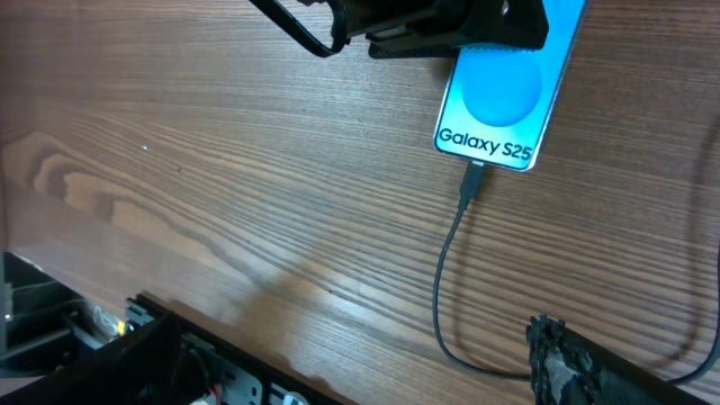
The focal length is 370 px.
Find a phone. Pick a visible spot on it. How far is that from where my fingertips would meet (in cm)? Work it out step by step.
Where the fingertips would meet: pixel (355, 335), depth ≈ 9.5 cm
Phone: pixel (503, 84), depth ≈ 24.0 cm
Ahead = object depth - fingertip depth = 24.0 - 9.5 = 14.5 cm
Right of the fingertips ≈ 9.7 cm
Down from the fingertips ≈ -11.2 cm
Total distance = √(ahead² + right² + down²) = √(14.5² + 9.7² + (-11.2)²) = 20.7 cm
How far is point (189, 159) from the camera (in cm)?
42.2
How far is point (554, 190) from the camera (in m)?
0.253
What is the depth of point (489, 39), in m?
0.178
